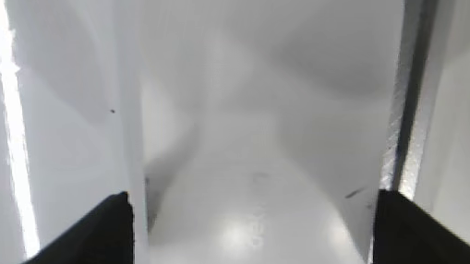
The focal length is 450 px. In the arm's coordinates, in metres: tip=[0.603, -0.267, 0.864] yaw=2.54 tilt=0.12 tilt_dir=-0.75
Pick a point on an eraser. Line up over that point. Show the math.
Eraser: at (267, 152)
Going straight down, the gripper lands at: (250, 221)
Gap right in the picture ~ 0.004 m
Gap up in the picture ~ 0.024 m
Picture right, in the arm's axes = (cos(yaw), sin(yaw)) = (cos(2.54), sin(2.54)) = (-0.824, 0.566)
Picture up, in the arm's axes = (-sin(yaw), cos(yaw)) = (-0.566, -0.824)
Move = gap right * picture right + gap up * picture up = 0.004 * (-0.824, 0.566) + 0.024 * (-0.566, -0.824) = (-0.017, -0.018) m
Goal = tip + move = (0.603, -0.267) + (-0.017, -0.018) = (0.586, -0.285) m
Length of the move = sqrt((-0.017)**2 + (-0.018)**2) = 0.025 m
Lined up before the move (within 0.02 m)? 0.025 >= 0.02, so no
